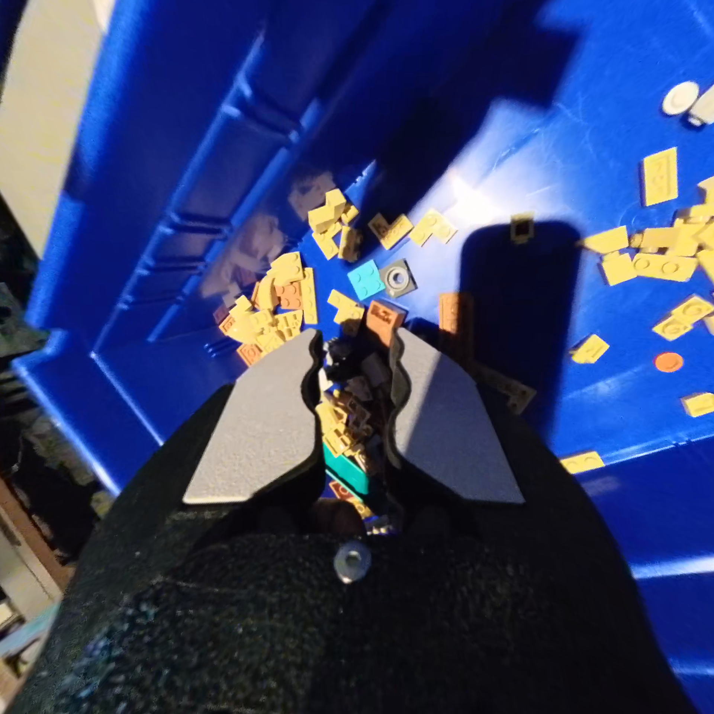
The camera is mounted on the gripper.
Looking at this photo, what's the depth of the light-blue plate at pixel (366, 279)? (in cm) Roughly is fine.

16 centimeters

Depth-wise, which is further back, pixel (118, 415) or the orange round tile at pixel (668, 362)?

pixel (118, 415)

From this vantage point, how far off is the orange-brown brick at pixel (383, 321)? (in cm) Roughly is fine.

16 centimeters

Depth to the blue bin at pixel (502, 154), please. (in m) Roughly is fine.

0.12 meters

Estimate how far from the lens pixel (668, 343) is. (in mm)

120 millimeters

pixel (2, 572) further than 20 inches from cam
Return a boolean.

true

